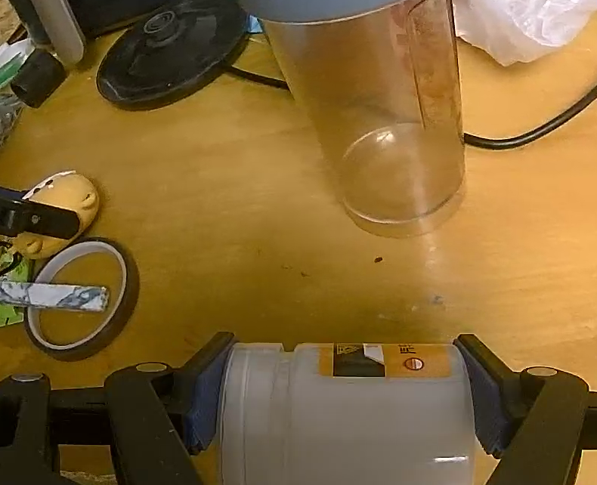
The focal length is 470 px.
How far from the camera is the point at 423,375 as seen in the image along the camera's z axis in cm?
10.5

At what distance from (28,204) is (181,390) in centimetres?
22.4

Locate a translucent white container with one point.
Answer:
(345, 418)

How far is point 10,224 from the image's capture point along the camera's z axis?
0.821 ft

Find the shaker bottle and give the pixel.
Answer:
(354, 38)

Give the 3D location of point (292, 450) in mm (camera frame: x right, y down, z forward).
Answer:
(-2, 48, 99)

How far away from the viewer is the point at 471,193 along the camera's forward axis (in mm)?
229

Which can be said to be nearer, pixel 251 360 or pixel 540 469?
pixel 540 469

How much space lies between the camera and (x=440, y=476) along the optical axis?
9.5 centimetres

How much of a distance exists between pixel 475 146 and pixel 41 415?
23.5 centimetres

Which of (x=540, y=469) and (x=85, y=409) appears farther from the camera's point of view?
(x=85, y=409)

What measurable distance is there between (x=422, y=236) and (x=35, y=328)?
0.234 meters

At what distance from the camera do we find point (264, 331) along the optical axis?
0.764 feet

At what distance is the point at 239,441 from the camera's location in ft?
0.332

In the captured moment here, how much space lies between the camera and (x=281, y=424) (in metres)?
0.102

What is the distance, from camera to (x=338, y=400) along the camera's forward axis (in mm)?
104

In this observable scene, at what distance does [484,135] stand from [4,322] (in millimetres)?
322

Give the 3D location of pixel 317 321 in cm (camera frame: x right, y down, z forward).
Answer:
(0.9, 3.9, 22.8)

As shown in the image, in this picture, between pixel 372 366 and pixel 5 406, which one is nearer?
pixel 5 406
